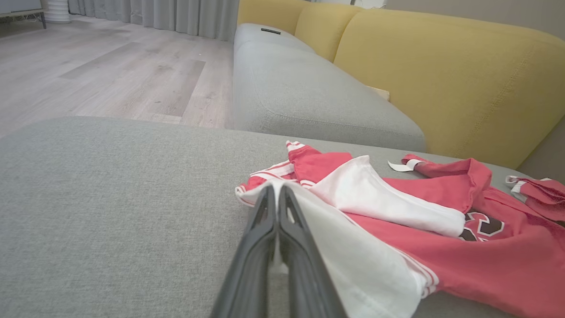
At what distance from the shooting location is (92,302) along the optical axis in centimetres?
13.6

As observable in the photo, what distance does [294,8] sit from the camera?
2.46 meters

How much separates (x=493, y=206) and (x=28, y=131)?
595 mm

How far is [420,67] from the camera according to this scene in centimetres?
86.9

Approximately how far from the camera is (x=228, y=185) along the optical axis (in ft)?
0.84

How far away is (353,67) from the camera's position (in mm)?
1336

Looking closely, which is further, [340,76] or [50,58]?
[50,58]

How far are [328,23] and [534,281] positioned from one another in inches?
72.51

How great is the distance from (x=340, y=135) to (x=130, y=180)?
52.7cm

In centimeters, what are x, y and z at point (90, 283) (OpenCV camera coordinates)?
(-13.0, 8.4, 14.4)

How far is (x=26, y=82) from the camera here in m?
1.10

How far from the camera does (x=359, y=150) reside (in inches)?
16.44

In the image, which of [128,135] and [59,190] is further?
[128,135]

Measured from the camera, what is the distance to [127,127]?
0.33 meters

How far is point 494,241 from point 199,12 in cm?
370.9

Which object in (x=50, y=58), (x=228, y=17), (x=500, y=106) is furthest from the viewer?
(x=228, y=17)

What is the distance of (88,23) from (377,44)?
3063mm

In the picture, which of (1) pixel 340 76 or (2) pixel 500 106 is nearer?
(2) pixel 500 106

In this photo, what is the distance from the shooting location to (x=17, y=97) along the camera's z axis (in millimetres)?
977

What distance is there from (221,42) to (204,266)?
3498mm

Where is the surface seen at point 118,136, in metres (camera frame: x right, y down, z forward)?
(-0.217, -0.029, 0.300)

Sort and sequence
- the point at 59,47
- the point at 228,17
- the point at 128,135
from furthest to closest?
the point at 228,17
the point at 59,47
the point at 128,135

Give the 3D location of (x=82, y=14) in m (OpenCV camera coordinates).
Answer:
(-2.495, -1.809, 2.814)
